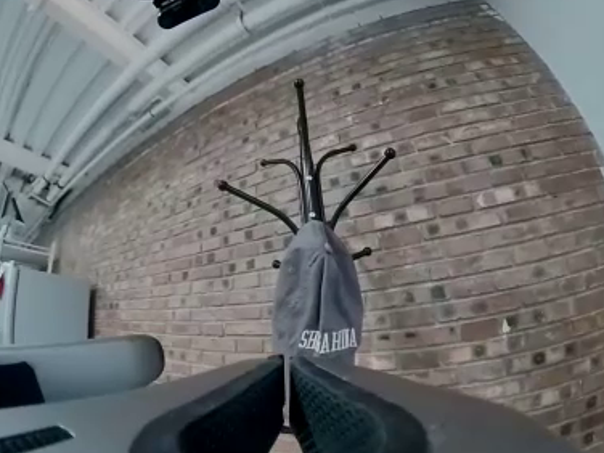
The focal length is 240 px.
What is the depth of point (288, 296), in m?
0.325
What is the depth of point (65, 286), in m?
1.212
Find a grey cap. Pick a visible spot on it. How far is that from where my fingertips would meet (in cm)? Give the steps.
Where the fingertips would meet: at (269, 347), depth ≈ 10.7 cm
Grey cap: at (318, 302), depth ≈ 29.7 cm
Ahead = object depth − fingertip depth = 29.7 − 10.7 = 19.0 cm
Right of the fingertips ≈ 5.1 cm
Down from the fingertips ≈ 3.4 cm
Straight-line distance = √(ahead² + right² + down²) = √(19.0² + 5.1² + 3.4²) = 20.0 cm
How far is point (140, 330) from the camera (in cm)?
109.8
